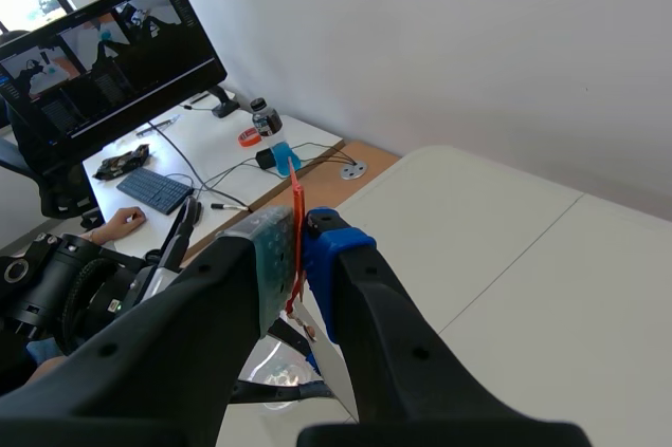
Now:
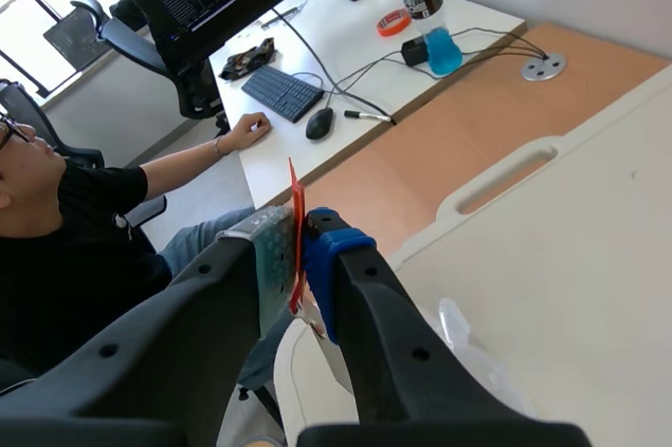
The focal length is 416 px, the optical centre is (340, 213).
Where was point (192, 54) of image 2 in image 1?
[68, 157]
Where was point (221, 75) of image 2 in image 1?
[95, 176]
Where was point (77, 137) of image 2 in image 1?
out of view
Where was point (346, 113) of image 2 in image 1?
[212, 205]
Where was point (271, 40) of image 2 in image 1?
[146, 146]
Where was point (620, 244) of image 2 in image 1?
hidden
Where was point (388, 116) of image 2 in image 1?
[246, 207]
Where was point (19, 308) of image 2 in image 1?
out of view
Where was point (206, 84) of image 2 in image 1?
[74, 183]
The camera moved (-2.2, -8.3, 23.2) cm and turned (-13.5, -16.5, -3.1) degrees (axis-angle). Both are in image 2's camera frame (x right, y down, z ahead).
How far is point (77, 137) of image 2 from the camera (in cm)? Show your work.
Same point in image 1: out of view, so can't triangulate
Estimated depth ≈ 299.6 cm
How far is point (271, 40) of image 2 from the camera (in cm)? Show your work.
Same point in image 1: (146, 146)
Lens distortion: small
Corrected for the turn = (146, 146) rotated by (13.5, 16.5, 3.1) degrees = (277, 42)
Shift in x = 277 - 271 = 6 px, too small to triangulate
Estimated depth ≈ 141.3 cm
